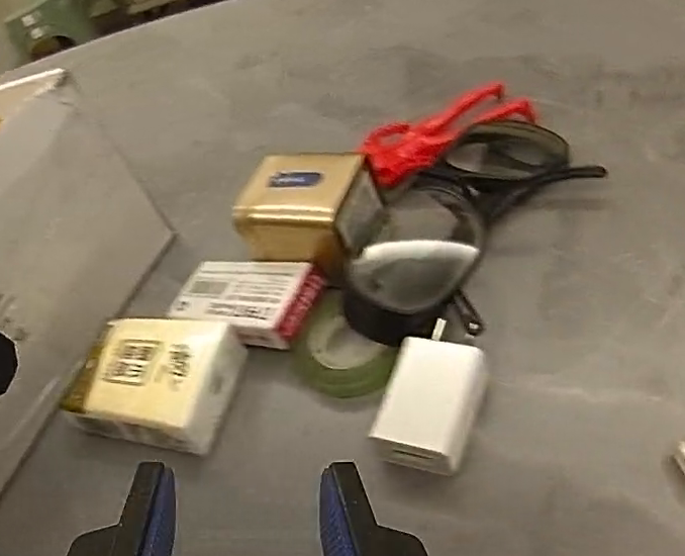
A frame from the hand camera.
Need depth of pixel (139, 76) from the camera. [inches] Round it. about 22 in
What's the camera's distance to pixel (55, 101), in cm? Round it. about 27 cm
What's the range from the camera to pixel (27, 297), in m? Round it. about 0.27 m
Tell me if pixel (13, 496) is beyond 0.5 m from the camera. no
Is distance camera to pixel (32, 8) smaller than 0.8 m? no
